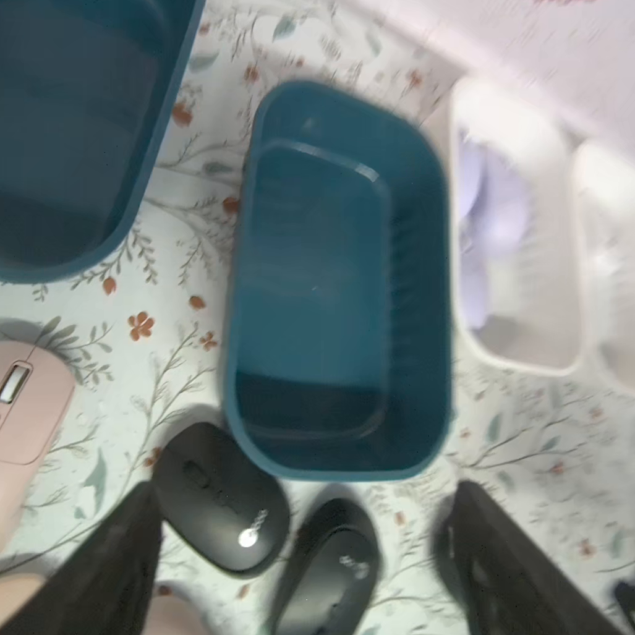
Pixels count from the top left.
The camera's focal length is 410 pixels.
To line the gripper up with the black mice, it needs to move 0.054 meters to the left.
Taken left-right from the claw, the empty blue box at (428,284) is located 0.091 meters to the right.
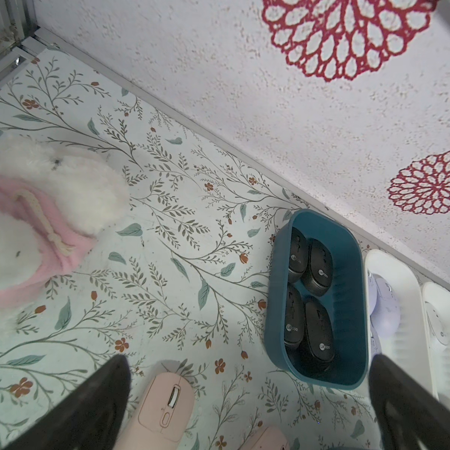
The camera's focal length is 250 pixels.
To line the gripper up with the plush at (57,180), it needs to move 0.176 meters to the left.
